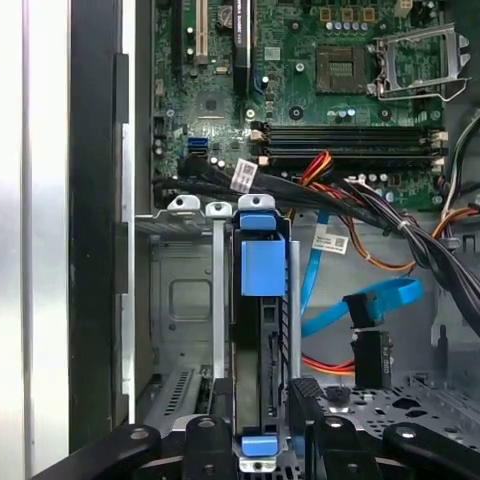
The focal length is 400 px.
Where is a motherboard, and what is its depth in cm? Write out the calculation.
Location: (270, 84)
Edges: (153, 105), (443, 105)
Span in pixels = 443 − 153 = 290 px
Real span ≈ 24.4 cm
Depth = focal length × real span / span in pixels = 400 × 24.4 / 290 = 33.7 cm
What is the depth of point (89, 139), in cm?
17.1
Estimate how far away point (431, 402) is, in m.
0.295
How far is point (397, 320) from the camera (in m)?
0.347
